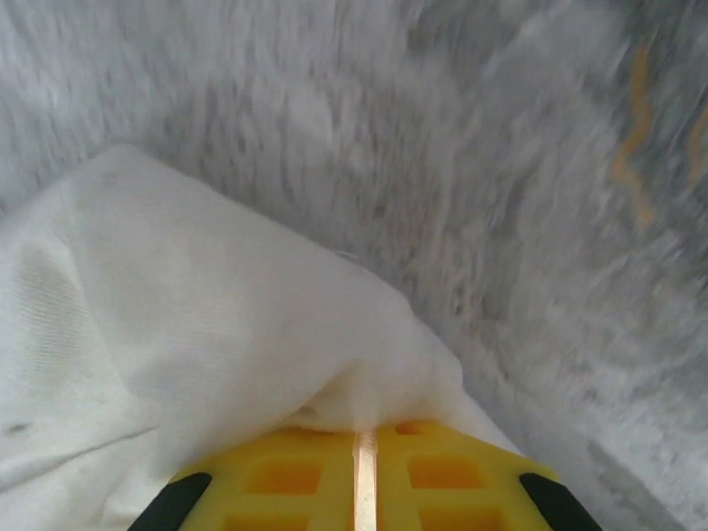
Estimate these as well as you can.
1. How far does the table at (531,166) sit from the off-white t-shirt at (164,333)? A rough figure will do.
0.07 m
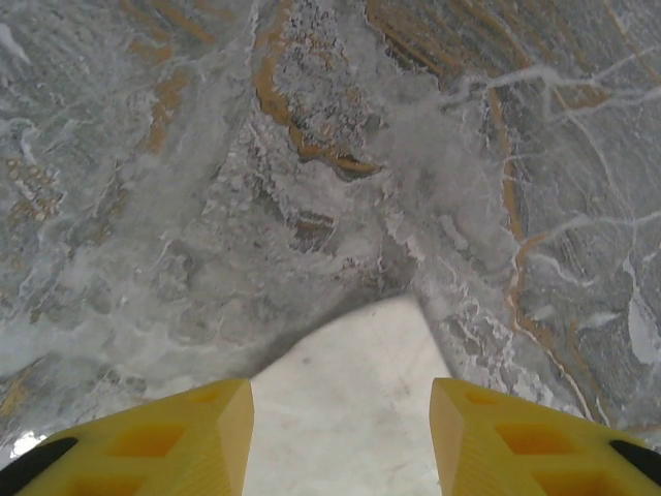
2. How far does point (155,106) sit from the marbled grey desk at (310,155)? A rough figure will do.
0.04 m
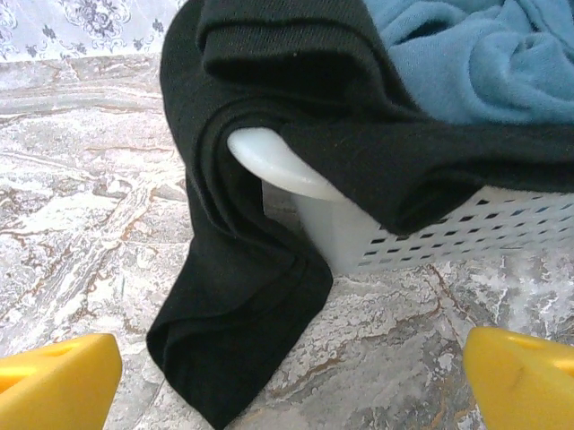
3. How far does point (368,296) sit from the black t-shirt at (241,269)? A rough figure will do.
0.07 m
